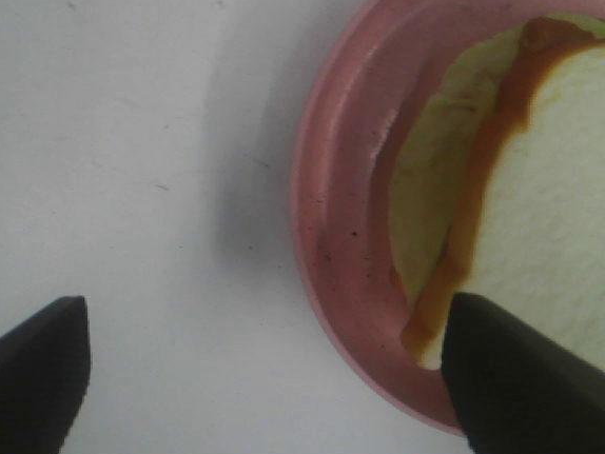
[request] If the sandwich @ [547, 164] gets towed away from the middle of the image, which side goes first, right or left?
[reply] right
[request] Would a gripper starting at the left edge of the image have more or less risk of hitting the sandwich @ [547, 164] than one at the right edge?
[reply] less
